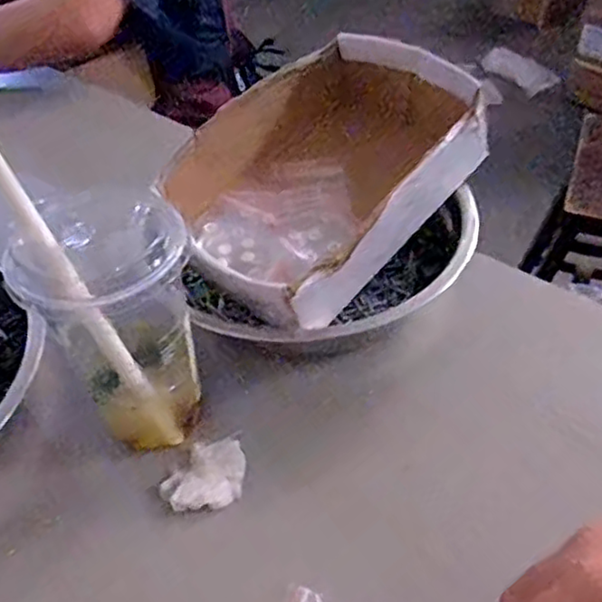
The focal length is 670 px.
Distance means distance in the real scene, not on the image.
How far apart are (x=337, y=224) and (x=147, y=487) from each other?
0.766 ft

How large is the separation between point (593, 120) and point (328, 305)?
2.637 feet

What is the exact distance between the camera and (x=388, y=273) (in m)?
0.522

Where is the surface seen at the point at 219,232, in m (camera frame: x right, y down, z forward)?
(-0.062, -0.053, 0.514)

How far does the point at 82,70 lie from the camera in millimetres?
829

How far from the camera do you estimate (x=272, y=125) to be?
532 mm

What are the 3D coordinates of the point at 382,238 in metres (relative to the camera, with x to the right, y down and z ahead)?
(0.056, -0.043, 0.456)

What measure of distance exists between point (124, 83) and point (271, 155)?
15.49 inches

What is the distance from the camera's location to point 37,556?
0.410 meters

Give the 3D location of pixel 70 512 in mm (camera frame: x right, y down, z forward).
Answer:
(-144, 132, 425)

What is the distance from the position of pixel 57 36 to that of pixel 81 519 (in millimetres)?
612

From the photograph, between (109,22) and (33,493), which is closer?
(33,493)

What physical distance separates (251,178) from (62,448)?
9.55 inches

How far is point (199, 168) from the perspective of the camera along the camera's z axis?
0.527 meters

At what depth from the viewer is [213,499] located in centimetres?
40.9

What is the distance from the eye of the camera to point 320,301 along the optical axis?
0.464 meters

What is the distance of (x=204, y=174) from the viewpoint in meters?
0.528

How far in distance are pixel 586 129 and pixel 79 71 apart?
79.2cm

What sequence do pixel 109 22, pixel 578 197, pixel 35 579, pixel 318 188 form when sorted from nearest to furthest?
pixel 35 579 → pixel 318 188 → pixel 109 22 → pixel 578 197

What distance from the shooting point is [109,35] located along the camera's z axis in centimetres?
80.4

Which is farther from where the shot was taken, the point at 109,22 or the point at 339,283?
the point at 109,22

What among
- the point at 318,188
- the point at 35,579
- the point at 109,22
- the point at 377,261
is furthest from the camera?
the point at 109,22

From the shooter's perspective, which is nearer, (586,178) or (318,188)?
(318,188)
